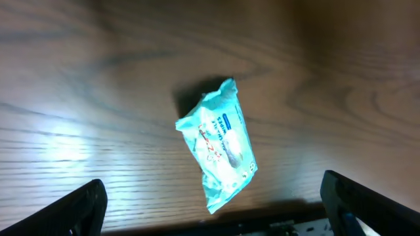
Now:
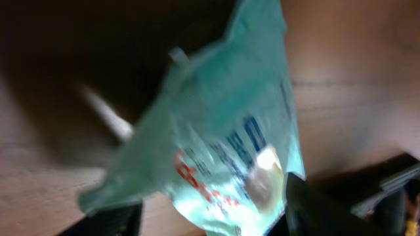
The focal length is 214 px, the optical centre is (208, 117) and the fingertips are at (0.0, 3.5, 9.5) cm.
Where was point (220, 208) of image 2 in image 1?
[213, 159]
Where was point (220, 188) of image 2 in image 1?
[213, 142]
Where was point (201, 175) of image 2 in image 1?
[207, 135]
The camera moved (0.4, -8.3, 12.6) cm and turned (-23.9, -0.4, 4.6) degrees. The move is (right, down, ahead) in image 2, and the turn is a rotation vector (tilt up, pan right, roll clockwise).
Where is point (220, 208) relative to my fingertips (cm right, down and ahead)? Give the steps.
Same point in image 1: (213, 159)
Lens distortion: small
Corrected for the turn = (213, 159) rotated by (23.9, 0.4, -4.6) degrees = (214, 68)
Disparity in y = 68 - 208 = -140 px
Pixels from centre = 68 - 117 = -49 px
Depth = (focal length * move down - pixels from centre * move ahead) / disparity = (214 * (-8.3) - (-49) * 12.6) / (-140) = (-1776.2 - (-617.4)) / (-140) = -1158.8 / (-140) = 8.3 cm
Right of the camera = (x - centre x) * depth / focal length = (220 - 208) * 8.3 / 214 = 0.5 cm
Down from the camera = (y - centre y) * depth / focal length = (208 - 117) * 8.3 / 214 = 3.5 cm
Offset = (right, down, depth) - fingertips = (0.5, 3.5, 8.3) - (0.0, 3.5, 9.5) = (0.5, 0.0, -1.2) cm
Between the fingers? yes
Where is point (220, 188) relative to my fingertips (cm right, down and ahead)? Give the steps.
Same point in image 1: (213, 142)
Lens distortion: small
Corrected for the turn = (213, 142) rotated by (23.9, 0.4, -4.6) degrees = (213, 50)
Disparity in y = 50 - 188 = -138 px
Pixels from centre = 50 - 117 = -67 px
Depth = (focal length * move down - pixels from centre * move ahead) / disparity = (214 * (-8.3) - (-67) * 12.6) / (-138) = (-1776.2 - (-844.2)) / (-138) = -932 / (-138) = 6.8 cm
Right of the camera = (x - centre x) * depth / focal length = (220 - 208) * 6.8 / 214 = 0.4 cm
Down from the camera = (y - centre y) * depth / focal length = (188 - 117) * 6.8 / 214 = 2.3 cm
Offset = (right, down, depth) - fingertips = (0.4, 2.3, 6.8) - (0.0, 3.5, 9.5) = (0.4, -1.2, -2.7) cm
Between the fingers? no
